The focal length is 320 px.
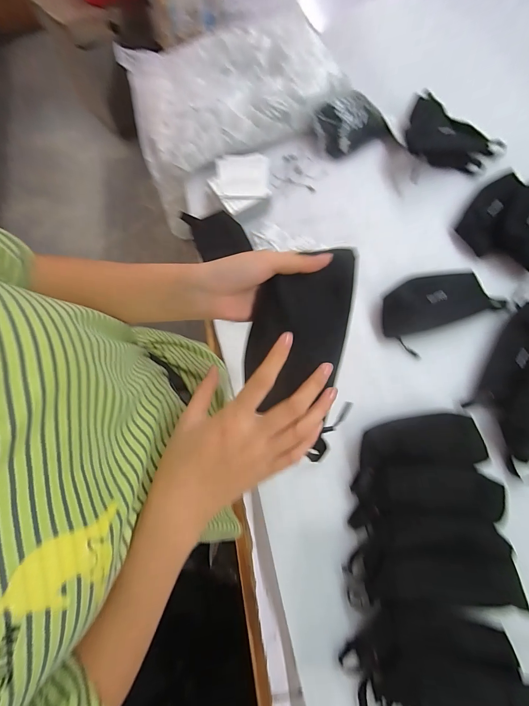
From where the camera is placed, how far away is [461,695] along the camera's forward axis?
0.402 metres

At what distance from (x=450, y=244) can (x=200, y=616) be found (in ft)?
3.263

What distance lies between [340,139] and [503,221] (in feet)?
1.190

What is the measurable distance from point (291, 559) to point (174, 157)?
761 mm

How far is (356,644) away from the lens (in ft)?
1.437

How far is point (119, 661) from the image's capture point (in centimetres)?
28.6

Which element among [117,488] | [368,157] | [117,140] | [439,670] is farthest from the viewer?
[117,140]

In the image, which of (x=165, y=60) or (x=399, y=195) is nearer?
(x=399, y=195)

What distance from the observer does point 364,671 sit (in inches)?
16.94

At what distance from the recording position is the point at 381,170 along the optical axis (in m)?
0.633

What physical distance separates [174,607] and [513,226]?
43.42 inches

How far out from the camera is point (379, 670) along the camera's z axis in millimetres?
426

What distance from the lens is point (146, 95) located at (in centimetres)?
67.6

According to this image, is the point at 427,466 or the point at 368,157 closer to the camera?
the point at 427,466

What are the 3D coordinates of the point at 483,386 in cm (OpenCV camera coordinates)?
(36.4, 5.3, 51.8)

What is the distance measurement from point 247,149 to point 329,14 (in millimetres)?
957

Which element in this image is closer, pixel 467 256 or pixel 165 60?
pixel 467 256

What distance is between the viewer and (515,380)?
1.685 ft

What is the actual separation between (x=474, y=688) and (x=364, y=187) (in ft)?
2.566

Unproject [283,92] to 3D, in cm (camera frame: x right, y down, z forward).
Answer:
(4.1, -53.8, 62.4)

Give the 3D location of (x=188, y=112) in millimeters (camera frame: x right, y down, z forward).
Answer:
(-157, -501, 638)

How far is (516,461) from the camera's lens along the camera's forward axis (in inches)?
19.10

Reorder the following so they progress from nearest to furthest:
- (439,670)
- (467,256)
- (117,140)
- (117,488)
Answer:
(117,488) → (439,670) → (467,256) → (117,140)
